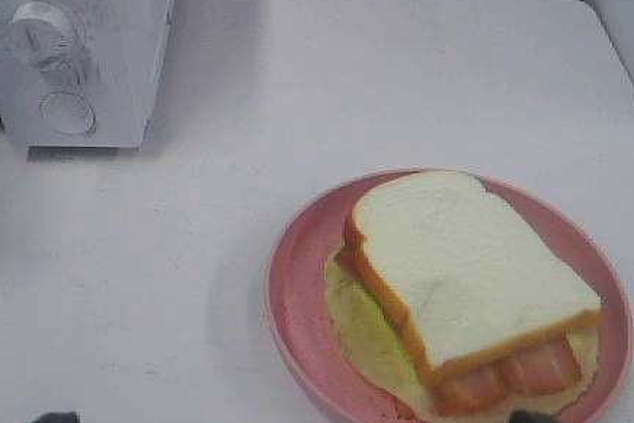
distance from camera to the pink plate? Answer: About 39.6 cm
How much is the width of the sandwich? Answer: About 16.0 cm
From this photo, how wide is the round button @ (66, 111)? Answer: About 3.5 cm
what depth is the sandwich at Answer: About 38.3 cm
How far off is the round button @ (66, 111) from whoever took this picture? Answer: About 49.1 cm
